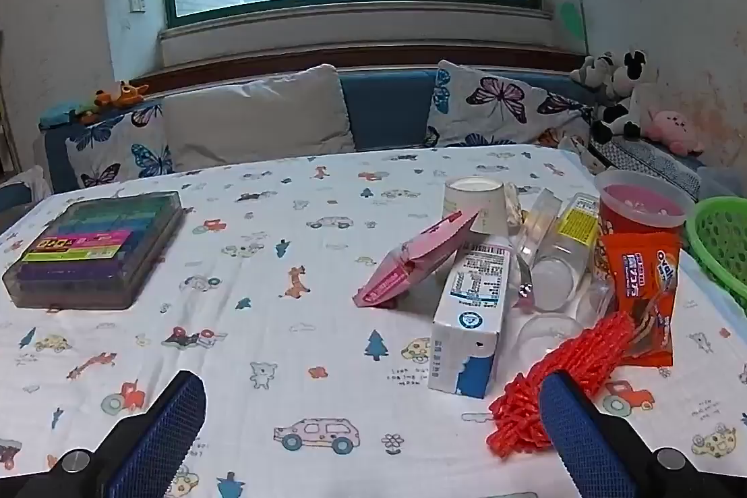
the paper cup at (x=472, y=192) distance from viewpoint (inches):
13.1
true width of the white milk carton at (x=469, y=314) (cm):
4.0
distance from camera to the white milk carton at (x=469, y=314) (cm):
24.4
